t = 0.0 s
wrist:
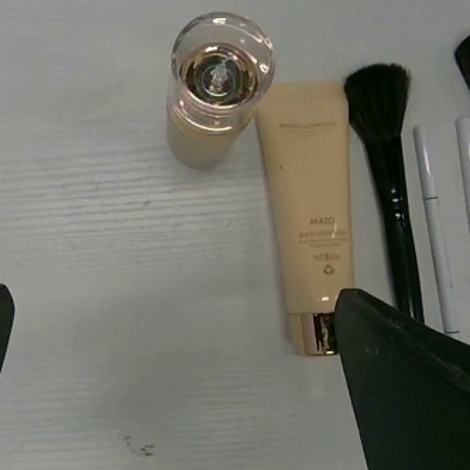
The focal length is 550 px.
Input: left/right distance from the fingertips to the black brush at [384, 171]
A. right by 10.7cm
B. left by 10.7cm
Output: A. right by 10.7cm
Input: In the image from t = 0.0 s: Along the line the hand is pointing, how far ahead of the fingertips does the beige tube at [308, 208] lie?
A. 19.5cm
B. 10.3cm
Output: B. 10.3cm
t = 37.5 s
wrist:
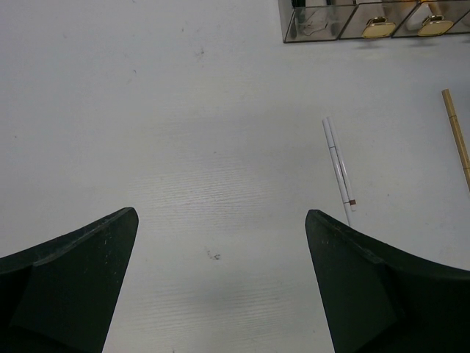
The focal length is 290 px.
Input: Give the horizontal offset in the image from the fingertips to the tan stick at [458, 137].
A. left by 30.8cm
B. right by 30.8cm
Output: B. right by 30.8cm
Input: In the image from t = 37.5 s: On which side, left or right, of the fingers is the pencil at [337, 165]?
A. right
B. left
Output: A. right
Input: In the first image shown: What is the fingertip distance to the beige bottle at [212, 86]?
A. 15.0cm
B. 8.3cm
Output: B. 8.3cm
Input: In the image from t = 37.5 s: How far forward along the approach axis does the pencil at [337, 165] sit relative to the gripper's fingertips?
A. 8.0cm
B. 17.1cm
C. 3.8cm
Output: B. 17.1cm
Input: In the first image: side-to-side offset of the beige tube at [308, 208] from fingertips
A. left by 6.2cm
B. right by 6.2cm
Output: B. right by 6.2cm
